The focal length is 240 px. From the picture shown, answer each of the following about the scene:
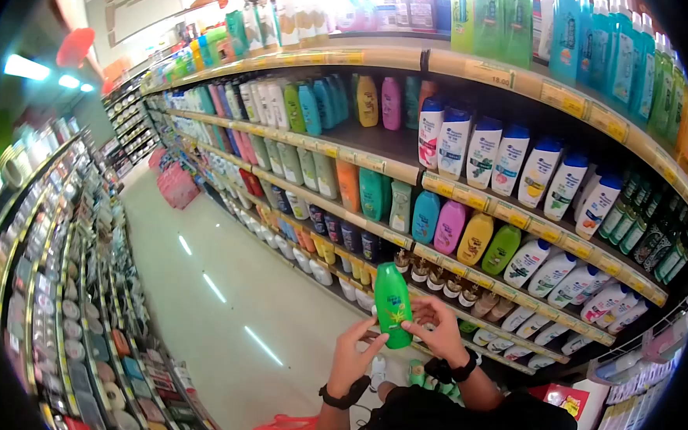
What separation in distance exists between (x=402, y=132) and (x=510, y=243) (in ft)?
1.525

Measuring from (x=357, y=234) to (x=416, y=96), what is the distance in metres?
0.574

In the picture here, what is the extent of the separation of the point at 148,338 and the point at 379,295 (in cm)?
203.4

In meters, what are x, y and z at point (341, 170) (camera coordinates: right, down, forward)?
(-0.007, -0.139, 0.734)

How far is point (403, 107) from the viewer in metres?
0.647

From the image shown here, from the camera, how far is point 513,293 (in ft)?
1.843

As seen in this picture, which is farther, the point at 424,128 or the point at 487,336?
the point at 487,336

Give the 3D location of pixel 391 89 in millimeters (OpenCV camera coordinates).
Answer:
(136, -356, 607)

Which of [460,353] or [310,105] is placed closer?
[460,353]

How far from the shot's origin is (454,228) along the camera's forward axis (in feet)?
1.947

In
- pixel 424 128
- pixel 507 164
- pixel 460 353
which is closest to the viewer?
pixel 460 353

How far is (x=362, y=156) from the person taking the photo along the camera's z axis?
24.36 inches

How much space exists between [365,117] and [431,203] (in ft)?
1.089

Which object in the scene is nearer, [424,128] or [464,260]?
[424,128]

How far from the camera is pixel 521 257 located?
0.497m

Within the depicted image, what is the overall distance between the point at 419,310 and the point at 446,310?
0.059 metres

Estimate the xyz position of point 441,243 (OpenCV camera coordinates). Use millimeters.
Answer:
(286, 85, 661)

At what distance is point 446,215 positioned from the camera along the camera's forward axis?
59.8 cm

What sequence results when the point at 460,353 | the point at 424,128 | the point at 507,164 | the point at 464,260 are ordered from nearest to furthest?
the point at 460,353 → the point at 507,164 → the point at 424,128 → the point at 464,260

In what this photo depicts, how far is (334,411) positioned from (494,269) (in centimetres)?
55.6

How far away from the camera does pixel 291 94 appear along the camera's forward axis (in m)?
0.665

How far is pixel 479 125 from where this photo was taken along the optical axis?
39.7cm

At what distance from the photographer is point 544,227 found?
37.2 cm
